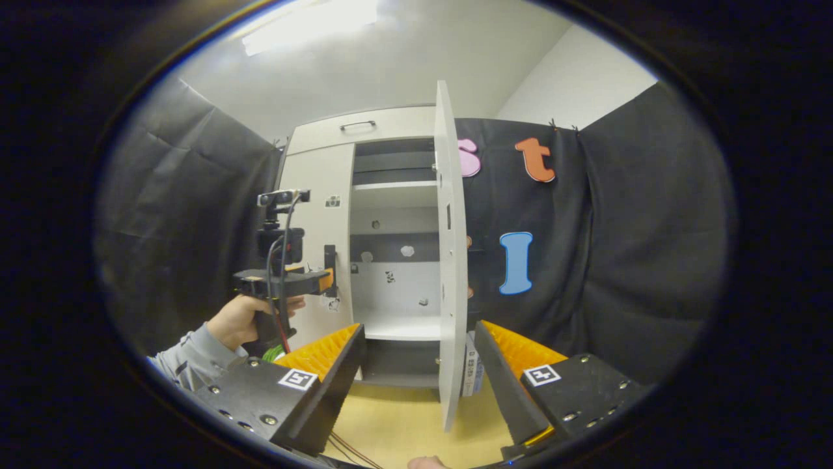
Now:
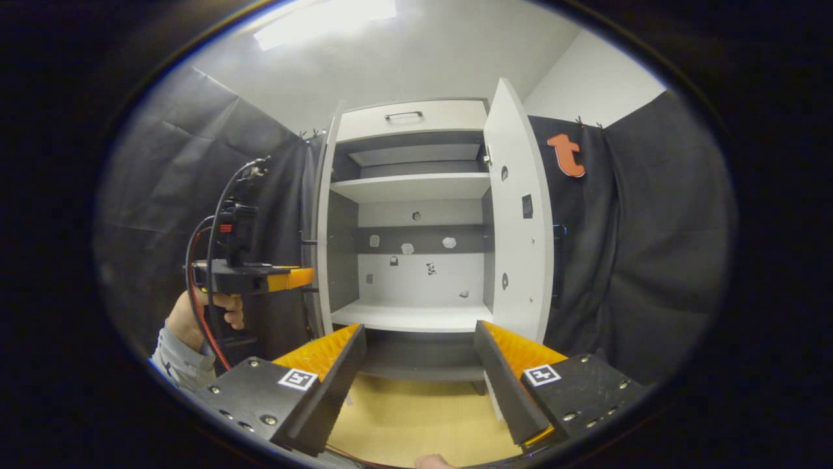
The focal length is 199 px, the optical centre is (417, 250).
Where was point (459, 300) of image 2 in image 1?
[419, 308]
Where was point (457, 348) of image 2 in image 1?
[420, 355]
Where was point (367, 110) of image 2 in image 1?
[324, 121]
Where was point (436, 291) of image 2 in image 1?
[396, 299]
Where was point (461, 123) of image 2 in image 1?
[413, 130]
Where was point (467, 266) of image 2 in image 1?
[426, 274]
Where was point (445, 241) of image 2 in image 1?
[403, 249]
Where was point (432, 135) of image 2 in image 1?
[385, 143]
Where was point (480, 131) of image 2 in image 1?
[432, 138]
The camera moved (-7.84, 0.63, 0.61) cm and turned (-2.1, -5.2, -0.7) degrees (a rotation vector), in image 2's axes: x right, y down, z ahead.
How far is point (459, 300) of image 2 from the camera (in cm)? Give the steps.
Match in image 1: (419, 308)
Lens distortion: too large to triangulate
Estimated depth: about 63.9 cm
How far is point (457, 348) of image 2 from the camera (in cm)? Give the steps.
Match in image 1: (420, 355)
Lens distortion: too large to triangulate
Estimated depth: about 55.3 cm
